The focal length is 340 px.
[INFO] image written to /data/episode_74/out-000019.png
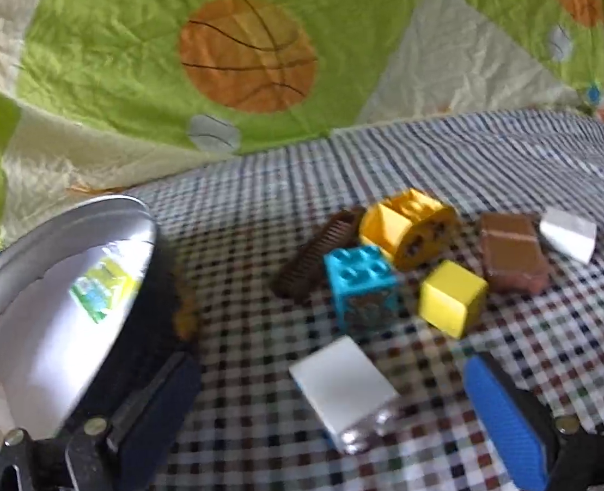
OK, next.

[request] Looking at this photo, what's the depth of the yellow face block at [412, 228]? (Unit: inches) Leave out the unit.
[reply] 7.5
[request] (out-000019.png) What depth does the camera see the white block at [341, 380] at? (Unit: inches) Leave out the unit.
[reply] 5.1
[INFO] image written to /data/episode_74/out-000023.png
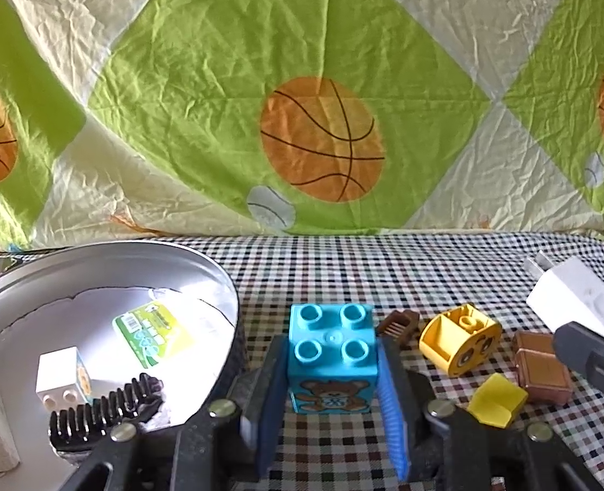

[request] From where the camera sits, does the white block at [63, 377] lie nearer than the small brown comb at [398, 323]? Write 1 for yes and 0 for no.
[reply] 1
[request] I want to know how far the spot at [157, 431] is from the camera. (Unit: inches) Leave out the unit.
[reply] 2.9
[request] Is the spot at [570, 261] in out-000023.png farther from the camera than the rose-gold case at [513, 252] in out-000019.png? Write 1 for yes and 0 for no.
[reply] 0
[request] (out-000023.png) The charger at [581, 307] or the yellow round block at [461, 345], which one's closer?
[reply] charger
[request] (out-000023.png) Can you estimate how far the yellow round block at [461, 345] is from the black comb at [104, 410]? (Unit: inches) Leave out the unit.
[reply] 8.4
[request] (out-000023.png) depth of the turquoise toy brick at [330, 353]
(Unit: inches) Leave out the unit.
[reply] 4.3
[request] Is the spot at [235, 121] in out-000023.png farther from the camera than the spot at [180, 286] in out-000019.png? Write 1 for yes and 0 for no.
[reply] 1
